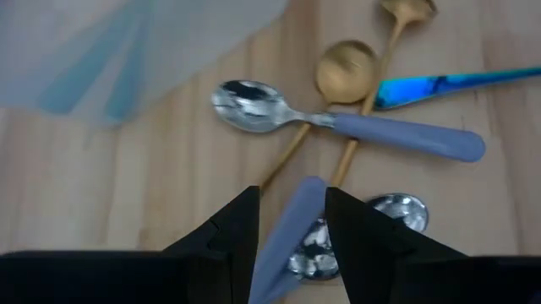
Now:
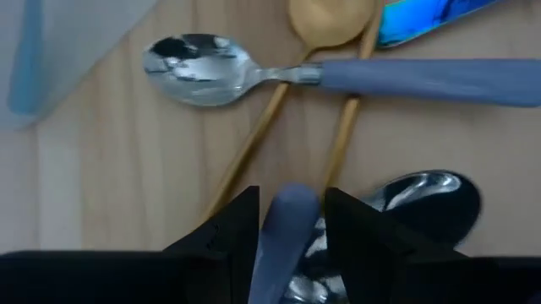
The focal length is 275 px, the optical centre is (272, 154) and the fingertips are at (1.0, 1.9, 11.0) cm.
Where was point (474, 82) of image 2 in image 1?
[434, 141]
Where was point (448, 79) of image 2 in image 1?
[418, 137]
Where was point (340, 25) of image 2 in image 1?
[349, 90]
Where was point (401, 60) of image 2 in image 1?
[389, 119]
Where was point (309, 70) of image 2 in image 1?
[327, 117]
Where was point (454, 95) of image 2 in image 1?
[421, 148]
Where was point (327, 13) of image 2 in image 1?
[341, 81]
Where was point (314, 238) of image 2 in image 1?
[315, 226]
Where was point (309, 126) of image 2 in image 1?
[321, 155]
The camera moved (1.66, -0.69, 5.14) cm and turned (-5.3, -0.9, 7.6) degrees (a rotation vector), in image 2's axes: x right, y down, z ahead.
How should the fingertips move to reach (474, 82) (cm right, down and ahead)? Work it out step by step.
In image 1: (434, 141)
Lens distortion: small
With the camera's turn undone = (434, 141) rotated by (5.3, 0.9, -7.6) degrees = (437, 93)
Shift in x = 437 − 474 = -37 px
Pixels from centre = 437 − 272 = 165 px
Depth = (focal length × move right − pixels from centre × move ahead) / shift = (275 × 1.66 − 165 × 5.14) / (-37) = (456.5 − 848.1) / (-37) = -391.6 / (-37) = 10.6 cm
Right of the camera = (x − centre x) × depth / focal length = (474 − 272) × 10.6 / 275 = 7.8 cm
Down from the camera = (y − centre y) × depth / focal length = (82 − 154) × 10.6 / 275 = -2.8 cm
From the fingertips = (right, down, depth) − fingertips = (7.8, -2.8, 10.6) − (1.0, 1.9, 11.0) = (6.8, -4.7, -0.4) cm
Between the fingers? no
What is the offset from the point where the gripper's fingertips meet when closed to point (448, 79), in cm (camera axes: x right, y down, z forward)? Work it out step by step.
In image 1: (418, 137)
Lens distortion: small
With the camera's turn undone = (418, 137) rotated by (5.3, 0.9, -7.6) degrees = (420, 91)
Shift in x = 420 − 448 = -28 px
Pixels from centre = 420 − 272 = 148 px
Depth = (focal length × move right − pixels from centre × move ahead) / shift = (275 × 1.66 − 148 × 5.14) / (-28) = (456.5 − 760.72) / (-28) = -304.22 / (-28) = 10.9 cm
Right of the camera = (x − centre x) × depth / focal length = (448 − 272) × 10.9 / 275 = 7.0 cm
Down from the camera = (y − centre y) × depth / focal length = (79 − 154) × 10.9 / 275 = -3.0 cm
From the fingertips = (right, down, depth) − fingertips = (7.0, -3.0, 10.9) − (1.0, 1.9, 11.0) = (6.0, -4.9, -0.1) cm
Between the fingers? no
